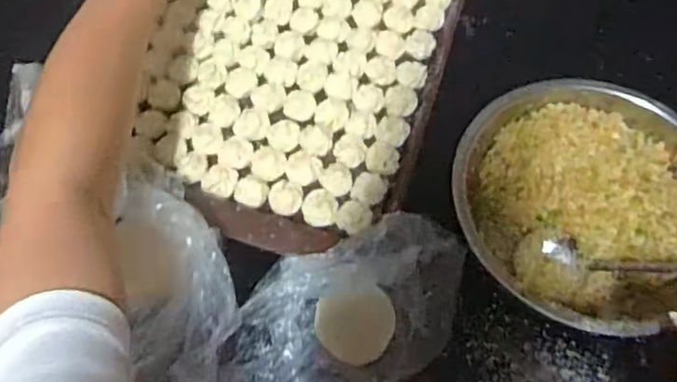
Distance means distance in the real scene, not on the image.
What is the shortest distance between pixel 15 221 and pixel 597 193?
0.395 meters

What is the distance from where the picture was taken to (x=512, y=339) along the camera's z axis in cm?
45.3

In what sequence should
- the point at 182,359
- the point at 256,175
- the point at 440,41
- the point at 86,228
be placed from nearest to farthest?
the point at 86,228 < the point at 182,359 < the point at 256,175 < the point at 440,41

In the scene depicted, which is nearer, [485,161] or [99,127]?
[99,127]

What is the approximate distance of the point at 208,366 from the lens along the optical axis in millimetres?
382

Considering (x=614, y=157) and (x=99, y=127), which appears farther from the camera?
(x=614, y=157)

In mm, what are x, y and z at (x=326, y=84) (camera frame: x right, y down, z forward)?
(-11, -94, 527)

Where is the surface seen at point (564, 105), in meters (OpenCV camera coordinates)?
(0.173, -0.066, 0.478)

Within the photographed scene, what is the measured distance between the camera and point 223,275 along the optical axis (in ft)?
1.326

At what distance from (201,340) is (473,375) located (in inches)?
7.75

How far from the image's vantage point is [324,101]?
519 mm

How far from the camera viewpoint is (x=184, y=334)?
39.0 centimetres

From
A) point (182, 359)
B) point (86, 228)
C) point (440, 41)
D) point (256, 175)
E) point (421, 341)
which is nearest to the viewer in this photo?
point (86, 228)

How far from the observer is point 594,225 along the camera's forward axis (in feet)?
1.517

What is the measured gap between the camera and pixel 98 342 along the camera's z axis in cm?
27.5

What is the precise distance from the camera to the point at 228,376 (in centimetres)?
41.3

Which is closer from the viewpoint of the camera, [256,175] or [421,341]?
[421,341]

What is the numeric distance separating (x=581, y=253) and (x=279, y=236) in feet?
0.755

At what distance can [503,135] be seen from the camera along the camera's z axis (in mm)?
486

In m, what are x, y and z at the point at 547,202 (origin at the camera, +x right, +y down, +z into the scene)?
(0.160, 0.009, 0.476)

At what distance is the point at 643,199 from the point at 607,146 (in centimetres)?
4.6

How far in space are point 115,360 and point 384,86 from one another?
335 mm

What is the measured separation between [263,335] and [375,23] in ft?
0.977
